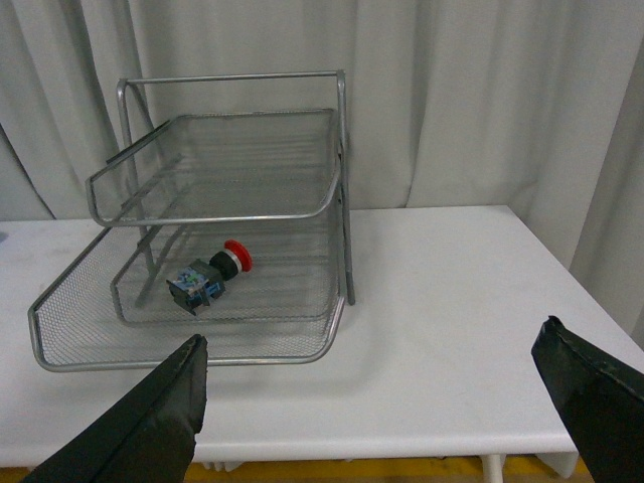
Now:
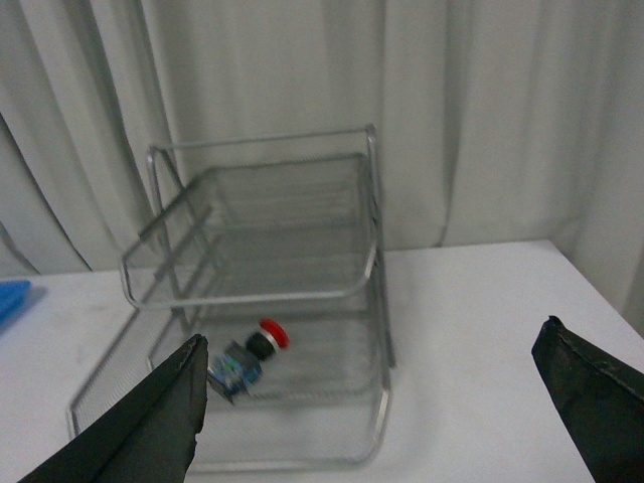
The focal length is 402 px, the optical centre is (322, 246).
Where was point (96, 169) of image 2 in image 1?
[63, 108]
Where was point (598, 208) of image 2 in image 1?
[551, 173]
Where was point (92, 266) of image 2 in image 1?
[56, 214]
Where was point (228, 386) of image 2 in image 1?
[191, 295]
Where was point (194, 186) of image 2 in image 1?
[165, 128]
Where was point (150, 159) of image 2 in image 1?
[120, 92]
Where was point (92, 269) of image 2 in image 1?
[56, 217]
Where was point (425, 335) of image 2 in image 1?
[385, 279]
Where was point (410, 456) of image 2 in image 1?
[363, 376]
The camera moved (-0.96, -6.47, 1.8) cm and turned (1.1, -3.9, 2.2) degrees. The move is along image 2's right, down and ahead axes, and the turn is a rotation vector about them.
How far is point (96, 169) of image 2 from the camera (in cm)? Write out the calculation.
In image 1: (63, 108)
Lens distortion: small
Corrected for the turn = (63, 108) rotated by (-1.1, 3.9, -2.2) degrees = (97, 131)
Parallax in y = 131 - 169 = -38 px
Pixels from centre = 131 - 246 = -115 px
Depth = (focal length * move down - pixels from centre * move ahead) / parallax = (402 * (-6.47) - (-115) * 1.8) / (-38) = (-2600.94 - (-207)) / (-38) = -2393.94 / (-38) = 63.0 cm
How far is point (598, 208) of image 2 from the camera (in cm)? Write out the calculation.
In image 1: (551, 173)
Lens distortion: small
Corrected for the turn = (551, 173) rotated by (-1.1, 3.9, -2.2) degrees = (585, 168)
Parallax in y = 168 - 208 = -40 px
Pixels from centre = 168 - 246 = -78 px
Depth = (focal length * move down - pixels from centre * move ahead) / parallax = (402 * (-6.47) - (-78) * 1.8) / (-40) = (-2600.94 - (-140.4)) / (-40) = -2460.54 / (-40) = 61.5 cm
